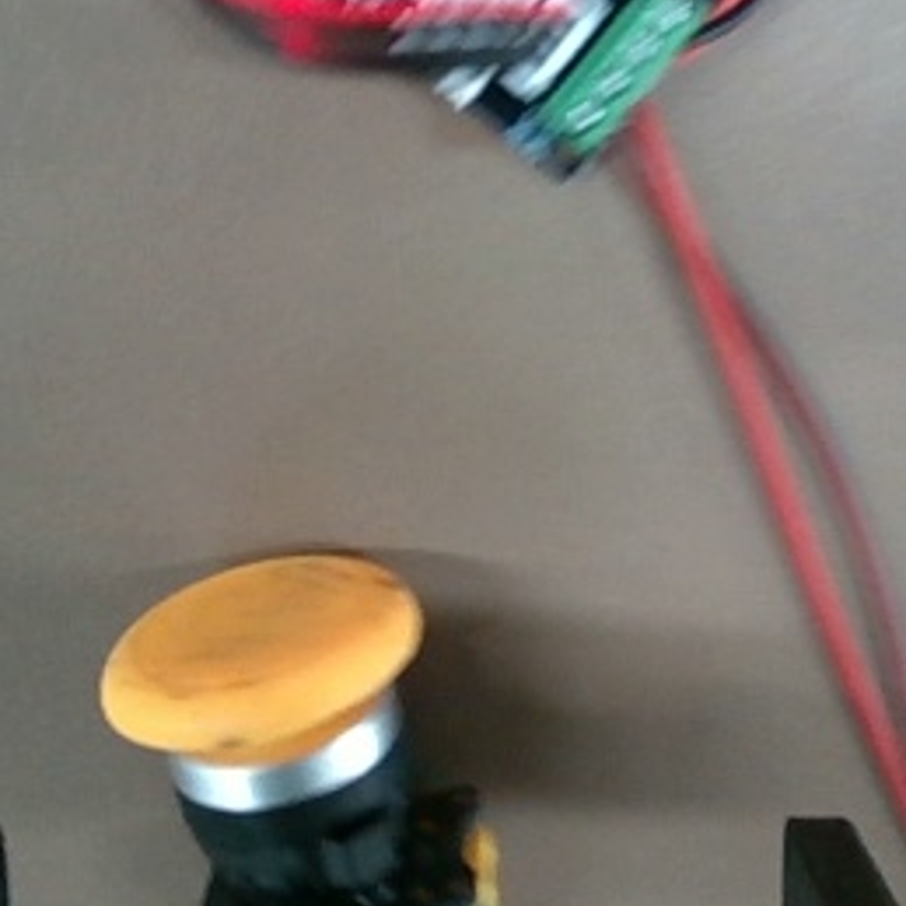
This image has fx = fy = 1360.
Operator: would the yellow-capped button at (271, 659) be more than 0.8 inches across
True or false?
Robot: true
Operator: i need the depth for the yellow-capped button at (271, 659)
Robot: 6.4 inches
